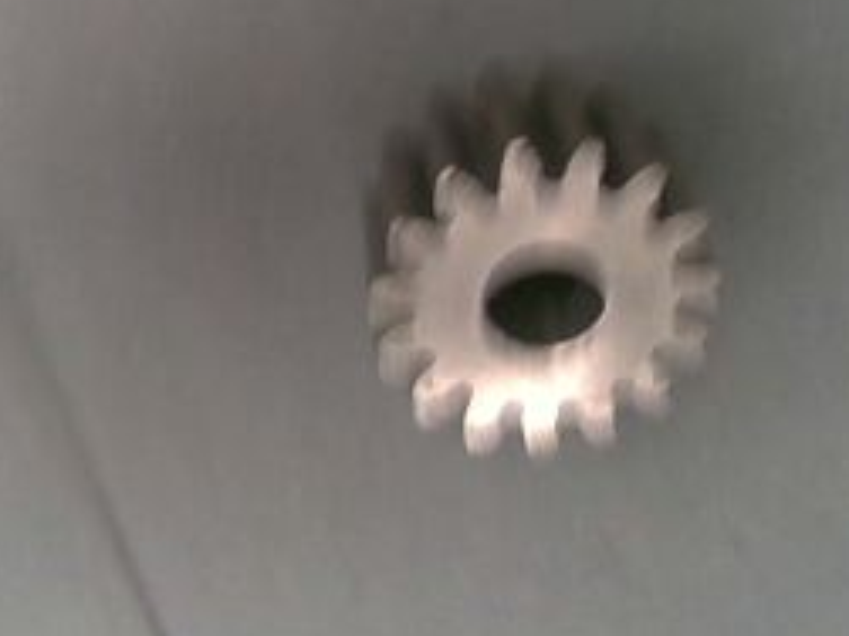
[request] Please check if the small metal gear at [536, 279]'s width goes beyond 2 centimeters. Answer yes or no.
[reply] Yes.
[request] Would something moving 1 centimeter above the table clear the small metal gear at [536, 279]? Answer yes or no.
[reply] No.
